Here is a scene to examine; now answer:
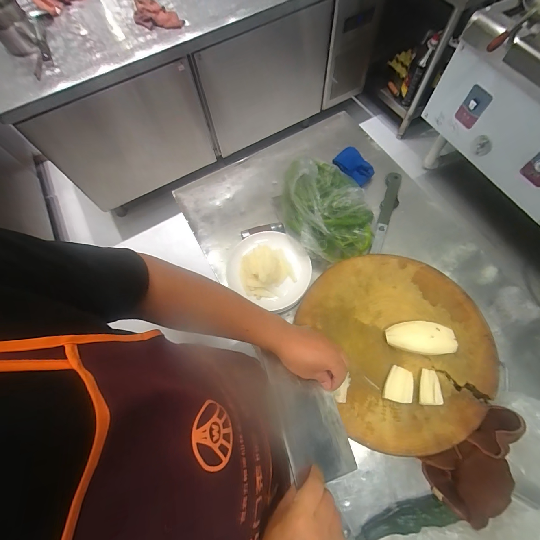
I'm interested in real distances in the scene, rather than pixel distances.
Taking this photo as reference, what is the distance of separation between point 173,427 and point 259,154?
75.5 centimetres

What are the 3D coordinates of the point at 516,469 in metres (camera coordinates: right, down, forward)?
(0.439, 0.355, 0.495)

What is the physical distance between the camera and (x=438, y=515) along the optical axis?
460 millimetres

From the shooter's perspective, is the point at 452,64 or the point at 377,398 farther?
the point at 452,64

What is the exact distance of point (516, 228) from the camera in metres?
1.556

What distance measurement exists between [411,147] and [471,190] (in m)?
0.507

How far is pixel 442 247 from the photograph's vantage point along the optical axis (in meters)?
0.687

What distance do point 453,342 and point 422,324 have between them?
0.054 metres

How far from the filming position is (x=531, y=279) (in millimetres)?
1534

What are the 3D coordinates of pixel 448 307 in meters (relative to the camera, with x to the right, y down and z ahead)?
(0.351, 0.073, 0.545)

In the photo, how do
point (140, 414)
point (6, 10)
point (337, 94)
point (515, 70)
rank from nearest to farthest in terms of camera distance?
point (140, 414)
point (515, 70)
point (6, 10)
point (337, 94)

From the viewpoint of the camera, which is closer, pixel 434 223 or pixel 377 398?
pixel 377 398

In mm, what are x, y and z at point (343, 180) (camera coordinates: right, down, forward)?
(187, -227, 703)

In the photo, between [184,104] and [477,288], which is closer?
[477,288]

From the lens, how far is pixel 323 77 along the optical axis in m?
1.658

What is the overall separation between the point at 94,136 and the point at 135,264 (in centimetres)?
148.3

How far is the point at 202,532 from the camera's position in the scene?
253 millimetres

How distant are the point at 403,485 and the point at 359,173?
69.9 cm

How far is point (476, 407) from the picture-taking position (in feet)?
1.571

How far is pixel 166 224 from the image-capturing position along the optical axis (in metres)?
1.661

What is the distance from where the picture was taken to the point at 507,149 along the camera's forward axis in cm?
114.8

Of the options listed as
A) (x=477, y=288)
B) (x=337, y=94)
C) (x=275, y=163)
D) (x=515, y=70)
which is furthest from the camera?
(x=337, y=94)

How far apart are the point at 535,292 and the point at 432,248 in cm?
133.7
